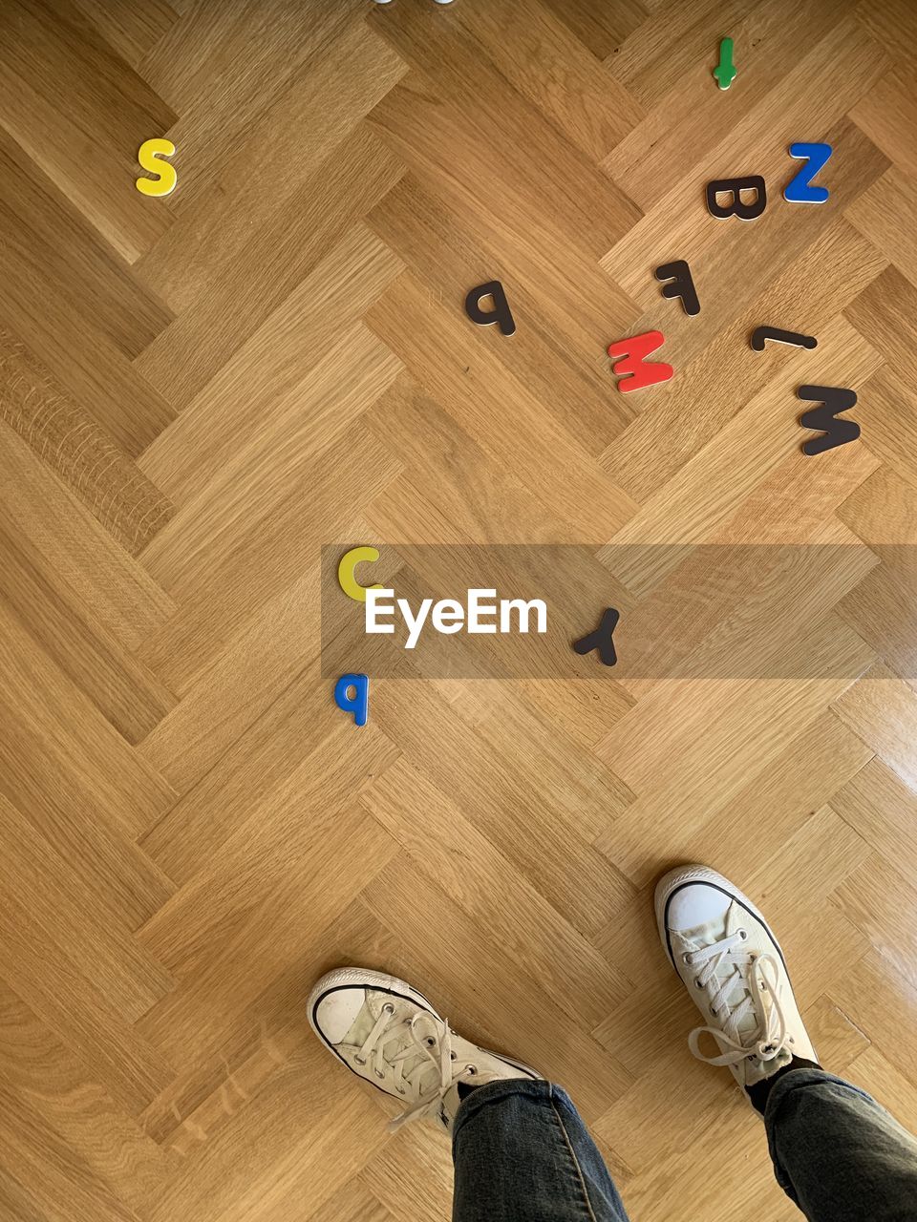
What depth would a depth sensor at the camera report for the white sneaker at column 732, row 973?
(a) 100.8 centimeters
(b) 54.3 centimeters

(a) 100.8 centimeters

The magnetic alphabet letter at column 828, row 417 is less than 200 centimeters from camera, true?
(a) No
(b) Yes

(b) Yes

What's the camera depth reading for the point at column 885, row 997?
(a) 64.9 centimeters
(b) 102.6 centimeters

(b) 102.6 centimeters

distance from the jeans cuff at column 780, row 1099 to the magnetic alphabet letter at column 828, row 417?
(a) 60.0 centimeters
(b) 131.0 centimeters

(a) 60.0 centimeters

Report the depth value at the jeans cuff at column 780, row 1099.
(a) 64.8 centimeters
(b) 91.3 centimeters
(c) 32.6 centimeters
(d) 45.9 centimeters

(b) 91.3 centimeters

